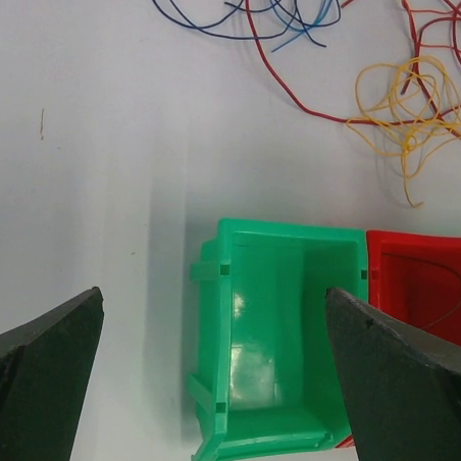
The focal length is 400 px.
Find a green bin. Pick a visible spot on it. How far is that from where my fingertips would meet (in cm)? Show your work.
Where the fingertips would meet: at (211, 294), depth ≈ 14.9 cm
Green bin: at (264, 387), depth ≈ 34.8 cm
Forward = object depth - fingertip depth = 34.8 - 14.9 = 19.9 cm
Right of the fingertips ≈ 4.4 cm
Down from the fingertips ≈ 10.5 cm
Total distance = √(forward² + right² + down²) = √(19.9² + 4.4² + 10.5²) = 22.9 cm
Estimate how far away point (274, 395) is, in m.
0.349
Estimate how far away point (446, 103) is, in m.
0.449
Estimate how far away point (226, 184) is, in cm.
35.6
